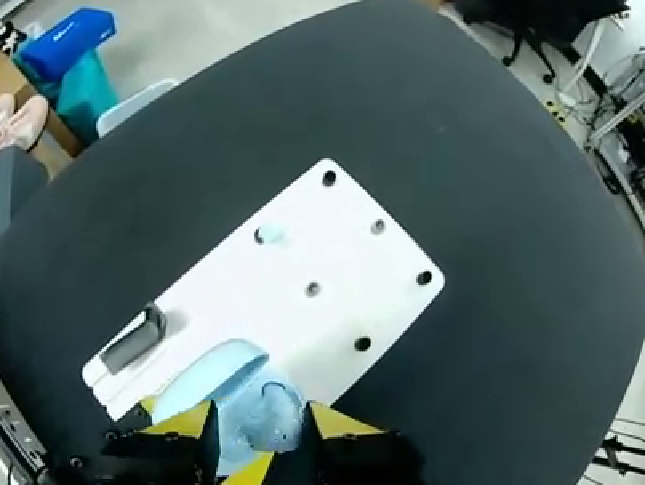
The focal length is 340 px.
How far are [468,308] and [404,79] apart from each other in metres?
0.272

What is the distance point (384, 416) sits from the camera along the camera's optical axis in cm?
26.0

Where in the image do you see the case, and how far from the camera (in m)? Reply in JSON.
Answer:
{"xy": [240, 394], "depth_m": 0.099}

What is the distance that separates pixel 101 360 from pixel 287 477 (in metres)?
0.181

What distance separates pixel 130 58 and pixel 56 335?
1.562 metres

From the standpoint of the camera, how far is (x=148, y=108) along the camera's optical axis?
315 millimetres

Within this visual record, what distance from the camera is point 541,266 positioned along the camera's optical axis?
33.2 cm

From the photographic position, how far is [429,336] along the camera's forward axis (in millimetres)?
286

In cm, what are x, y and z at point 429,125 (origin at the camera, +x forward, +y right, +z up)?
(35.7, 12.5, 13.3)

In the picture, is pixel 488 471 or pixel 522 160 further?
pixel 522 160

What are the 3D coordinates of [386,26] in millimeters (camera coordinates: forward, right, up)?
(410, 105, 310)

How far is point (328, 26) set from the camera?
0.391m

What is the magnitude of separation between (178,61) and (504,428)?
1642mm

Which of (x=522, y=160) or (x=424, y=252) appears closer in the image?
(x=424, y=252)

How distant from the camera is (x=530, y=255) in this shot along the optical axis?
333 mm

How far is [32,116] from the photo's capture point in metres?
0.499

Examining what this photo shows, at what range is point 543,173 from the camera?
1.230ft
